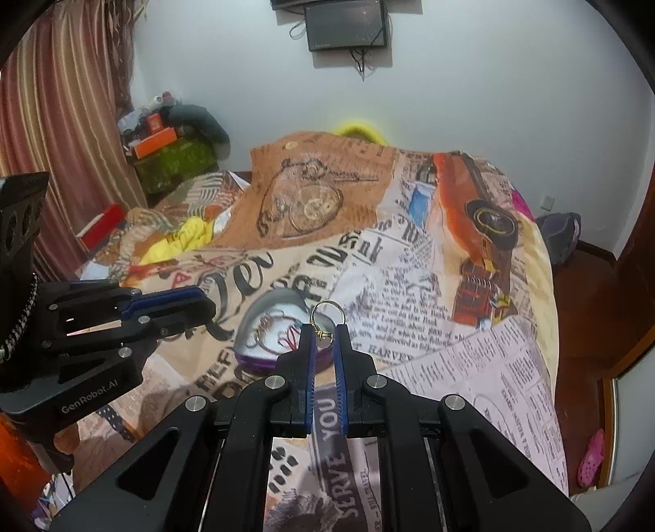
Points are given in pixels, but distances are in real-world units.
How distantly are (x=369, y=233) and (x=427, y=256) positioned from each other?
0.101 meters

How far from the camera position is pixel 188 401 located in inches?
2.54

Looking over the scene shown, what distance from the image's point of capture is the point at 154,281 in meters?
0.354

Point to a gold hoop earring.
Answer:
[325, 313]

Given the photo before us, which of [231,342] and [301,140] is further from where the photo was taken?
[301,140]

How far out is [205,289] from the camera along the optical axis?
33.3 centimetres

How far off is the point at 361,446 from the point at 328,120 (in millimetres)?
1453

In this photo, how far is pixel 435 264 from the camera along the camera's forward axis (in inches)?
14.59

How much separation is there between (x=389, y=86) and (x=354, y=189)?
916 mm

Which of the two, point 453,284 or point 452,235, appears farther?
point 452,235

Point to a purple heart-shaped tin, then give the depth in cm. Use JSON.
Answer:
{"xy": [262, 360], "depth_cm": 21.6}

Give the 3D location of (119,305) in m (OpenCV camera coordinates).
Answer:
(-0.124, 0.022, 0.120)

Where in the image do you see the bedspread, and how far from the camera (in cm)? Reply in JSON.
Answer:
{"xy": [409, 278], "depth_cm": 30.3}

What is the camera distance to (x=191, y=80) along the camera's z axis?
3.936ft

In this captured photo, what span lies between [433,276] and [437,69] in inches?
46.92

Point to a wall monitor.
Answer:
[348,24]

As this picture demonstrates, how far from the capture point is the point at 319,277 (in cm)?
31.8

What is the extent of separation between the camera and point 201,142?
56.01 inches

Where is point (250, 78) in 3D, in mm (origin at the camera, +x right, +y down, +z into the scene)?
(-407, -1142, 1148)

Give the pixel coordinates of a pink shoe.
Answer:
[590,462]

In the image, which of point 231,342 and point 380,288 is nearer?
point 231,342

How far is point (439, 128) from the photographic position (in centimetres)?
105.9
